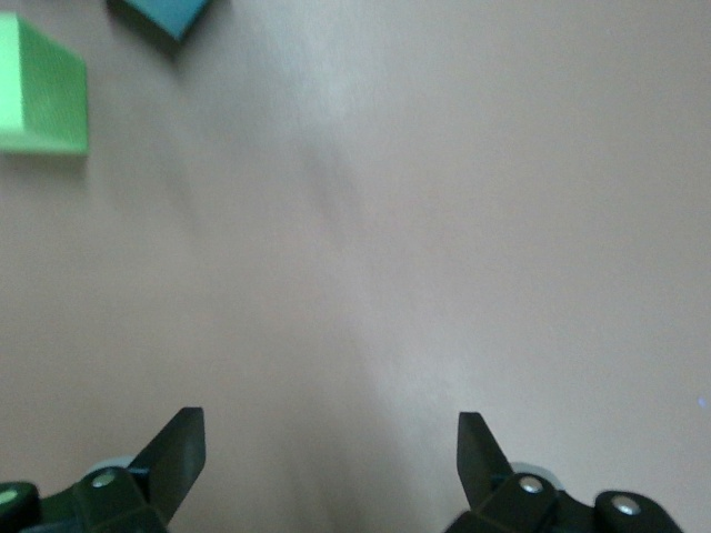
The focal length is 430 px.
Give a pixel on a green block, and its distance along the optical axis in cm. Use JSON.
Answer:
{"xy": [40, 90], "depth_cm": 24.8}

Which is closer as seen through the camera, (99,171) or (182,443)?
(182,443)

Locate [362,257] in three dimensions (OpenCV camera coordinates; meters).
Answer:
(0.003, -0.010, 0.313)

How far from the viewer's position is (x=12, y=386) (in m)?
0.310

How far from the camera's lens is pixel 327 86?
0.299m

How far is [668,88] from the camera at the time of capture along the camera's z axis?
312mm

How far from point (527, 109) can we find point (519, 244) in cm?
9.8

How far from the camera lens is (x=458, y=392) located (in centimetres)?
32.7

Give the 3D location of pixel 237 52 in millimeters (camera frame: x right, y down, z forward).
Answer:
(-84, -150, 294)

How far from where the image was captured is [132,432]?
318 millimetres

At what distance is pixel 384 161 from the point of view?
0.306 meters

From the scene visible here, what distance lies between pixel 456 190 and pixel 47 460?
36.1cm

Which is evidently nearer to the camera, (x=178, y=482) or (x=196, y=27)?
(x=178, y=482)

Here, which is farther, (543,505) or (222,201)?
(222,201)

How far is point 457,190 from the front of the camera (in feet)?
1.022

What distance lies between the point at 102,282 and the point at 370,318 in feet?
0.635

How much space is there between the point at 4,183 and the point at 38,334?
108 mm

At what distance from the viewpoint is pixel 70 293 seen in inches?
12.00
